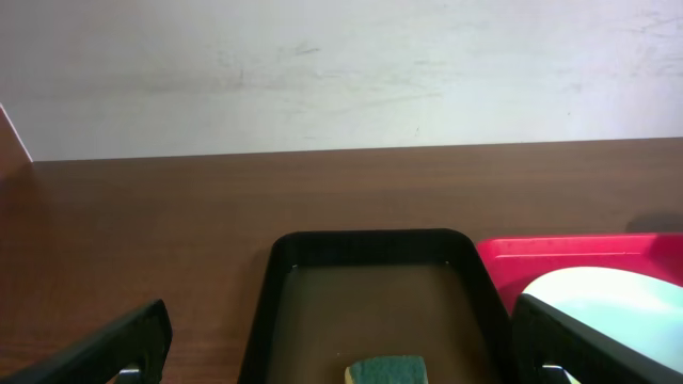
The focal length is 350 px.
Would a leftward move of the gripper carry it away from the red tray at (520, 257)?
Yes.
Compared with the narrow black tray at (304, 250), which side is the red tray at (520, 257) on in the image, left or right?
Right.
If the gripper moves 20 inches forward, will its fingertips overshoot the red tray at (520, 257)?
Yes.
